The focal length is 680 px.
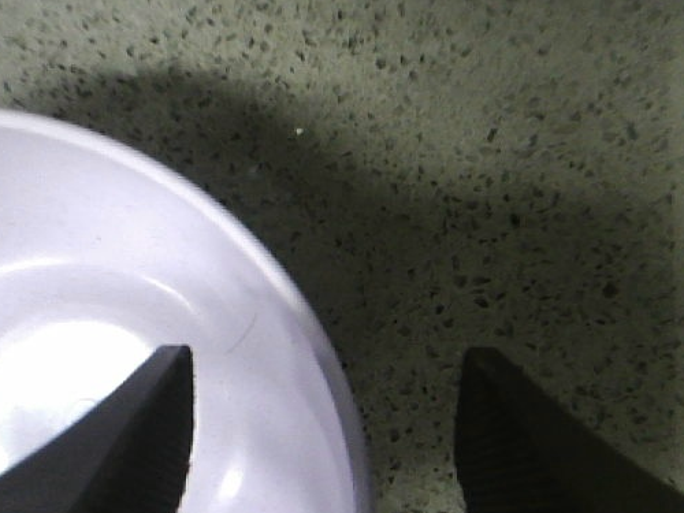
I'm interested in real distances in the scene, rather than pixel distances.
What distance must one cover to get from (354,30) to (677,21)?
74 millimetres

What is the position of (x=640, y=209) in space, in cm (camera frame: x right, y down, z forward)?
(6.9, -1.1, 16.0)

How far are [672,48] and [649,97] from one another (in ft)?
0.04

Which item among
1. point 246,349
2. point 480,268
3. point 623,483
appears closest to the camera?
point 623,483

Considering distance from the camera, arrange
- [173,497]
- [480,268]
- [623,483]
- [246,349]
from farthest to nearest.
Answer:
1. [480,268]
2. [246,349]
3. [173,497]
4. [623,483]

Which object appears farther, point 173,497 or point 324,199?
point 324,199

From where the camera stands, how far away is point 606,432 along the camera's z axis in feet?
0.54

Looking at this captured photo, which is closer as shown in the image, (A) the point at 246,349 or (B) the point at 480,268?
(A) the point at 246,349

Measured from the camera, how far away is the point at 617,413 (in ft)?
0.54

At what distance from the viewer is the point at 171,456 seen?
0.335ft

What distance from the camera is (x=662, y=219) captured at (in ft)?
0.52

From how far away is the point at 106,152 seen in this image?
0.10 m

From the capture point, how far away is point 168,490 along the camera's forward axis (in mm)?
102

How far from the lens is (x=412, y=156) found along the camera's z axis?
16.0 cm

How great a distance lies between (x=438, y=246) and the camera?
161 millimetres

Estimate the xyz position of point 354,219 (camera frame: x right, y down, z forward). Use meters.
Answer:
(0.003, -0.009, 0.161)

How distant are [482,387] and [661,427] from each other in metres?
0.08

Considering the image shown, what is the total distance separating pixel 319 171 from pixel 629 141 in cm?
7.2

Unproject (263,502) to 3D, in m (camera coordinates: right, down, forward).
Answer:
(-0.017, 0.052, 0.146)

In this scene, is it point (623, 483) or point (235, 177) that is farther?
point (235, 177)

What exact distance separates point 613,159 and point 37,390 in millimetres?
144

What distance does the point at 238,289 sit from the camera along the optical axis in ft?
0.42
